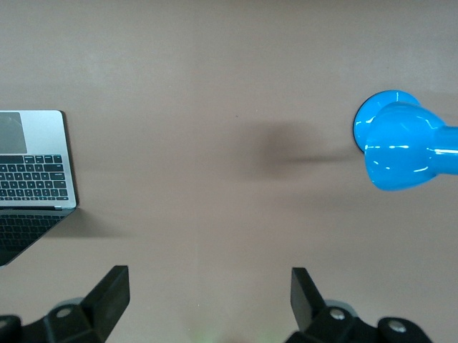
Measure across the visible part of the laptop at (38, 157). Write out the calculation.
Real span ≈ 25.6 cm
Edges: (38, 110), (38, 239)
Apparent span = 239 − 110 = 129 px
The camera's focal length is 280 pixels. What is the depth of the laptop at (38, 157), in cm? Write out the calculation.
Distance = focal length × real span ÷ apparent span = 280 × 25.6 ÷ 129 = 55.6 cm
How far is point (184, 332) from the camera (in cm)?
70.0
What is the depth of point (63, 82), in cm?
54.7
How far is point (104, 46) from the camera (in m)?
0.531
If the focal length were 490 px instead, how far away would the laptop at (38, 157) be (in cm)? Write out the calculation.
Distance = focal length × real span ÷ apparent span = 490 × 25.6 ÷ 129 = 97.2 cm
